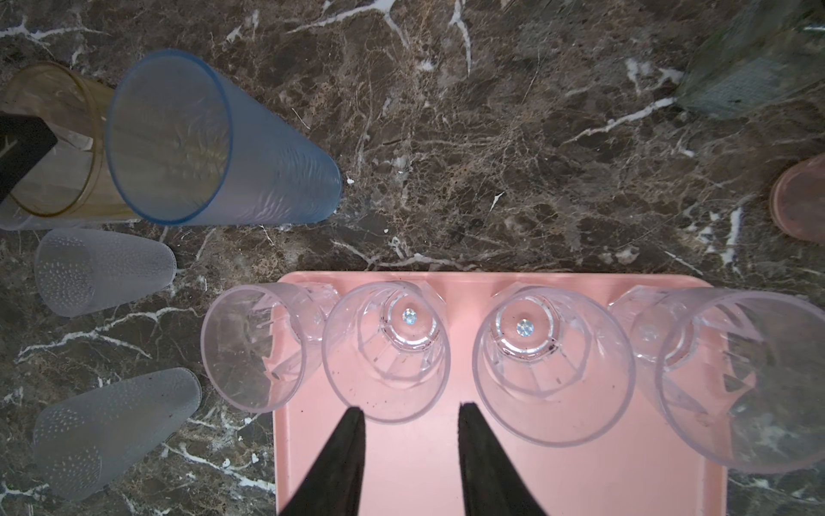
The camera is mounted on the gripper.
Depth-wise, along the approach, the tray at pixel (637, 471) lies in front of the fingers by 7.2 cm.
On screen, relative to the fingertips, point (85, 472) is lower.
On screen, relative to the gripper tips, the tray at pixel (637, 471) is lower.
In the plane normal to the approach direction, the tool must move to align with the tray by 18.4 cm to the right and 16.4 cm down.
